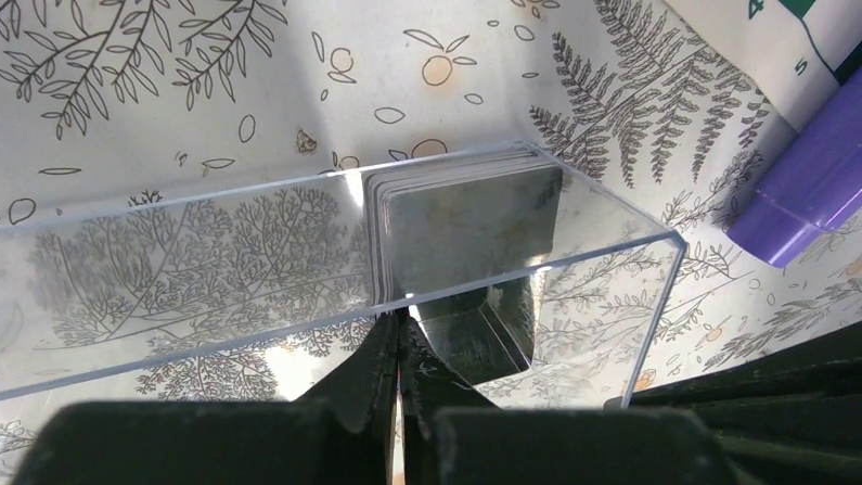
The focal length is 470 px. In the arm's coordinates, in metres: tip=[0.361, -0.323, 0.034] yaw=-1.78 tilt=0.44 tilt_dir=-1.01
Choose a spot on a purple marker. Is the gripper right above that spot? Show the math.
Purple marker: at (806, 201)
Where the gripper would land: (382, 294)
Error right in the image ≈ 0.157 m
Error up in the image ≈ 0.025 m
Image right, in the arm's axes = (cos(yaw), sin(yaw)) = (cos(-1.78), sin(-1.78)) = (-0.208, -0.978)
Image up, in the arm's axes = (-sin(yaw), cos(yaw)) = (0.978, -0.208)
Move = error right × image right + error up × image up = 0.157 × (-0.208, -0.978) + 0.025 × (0.978, -0.208) = (-0.008, -0.159) m
Target = tip + move = (0.361, -0.323) + (-0.008, -0.159) = (0.353, -0.482) m
Distance to move = √((-0.008)² + (-0.159)²) = 0.159 m
Lined up (within 0.02 m)? 0.159 ≥ 0.02, so no
